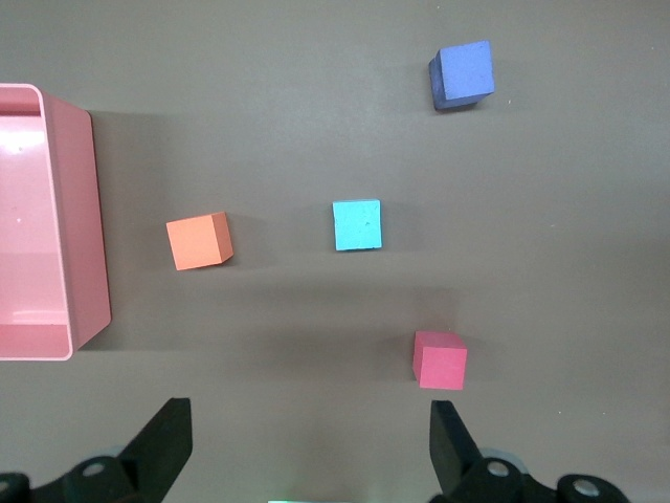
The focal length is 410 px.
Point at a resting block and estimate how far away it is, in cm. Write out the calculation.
Position in the image: (462, 68)
Opposite edges: (432, 80), (492, 69)
Size in pixels = sqrt((492 - 432)**2 + (80 - 69)**2) = 61 px
Real size ~ 7.3 cm
Depth = focal length * real size / size in pixels = 410 * 7.3 / 61 = 49.1 cm
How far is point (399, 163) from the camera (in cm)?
54.8
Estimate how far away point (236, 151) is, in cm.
54.7
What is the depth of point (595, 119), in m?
0.535
